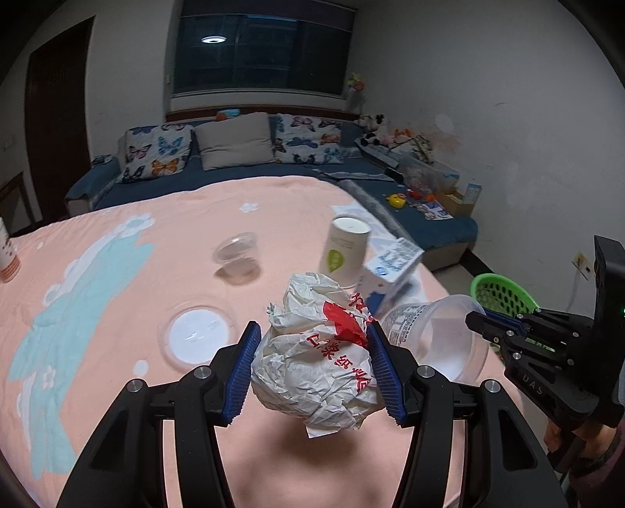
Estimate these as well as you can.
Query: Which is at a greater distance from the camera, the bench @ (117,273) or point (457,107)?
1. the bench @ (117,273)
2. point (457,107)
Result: 2. point (457,107)
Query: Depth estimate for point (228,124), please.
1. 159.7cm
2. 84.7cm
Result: 1. 159.7cm
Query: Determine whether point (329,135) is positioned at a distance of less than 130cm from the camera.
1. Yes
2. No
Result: 2. No
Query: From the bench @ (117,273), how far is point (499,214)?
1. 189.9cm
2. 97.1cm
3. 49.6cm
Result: 1. 189.9cm
